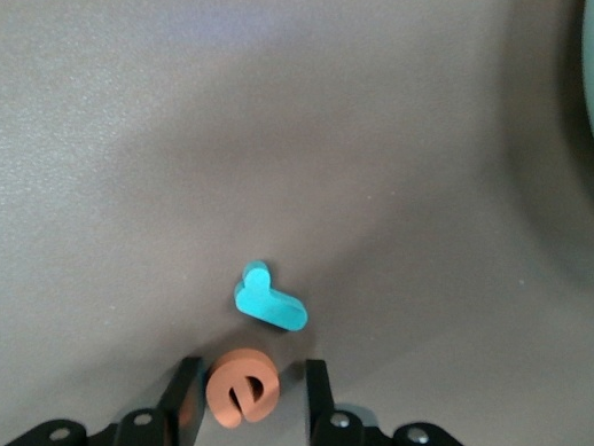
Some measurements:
The camera sees pixel column 115, row 24 at a depth of 13.2 centimeters.
Pixel column 288, row 10 lies at roughly 13.9 centimeters from the camera.
The camera's distance to pixel column 134, row 156 comes out to 14.0 centimeters.
Relative to the camera, pixel column 265, row 314 sits at a depth of 14.8 centimeters.
By my estimate, pixel column 147, row 128 is 13.9 centimeters from the camera.
From the lens, pixel column 30, row 360 is about 14.7 centimeters away.
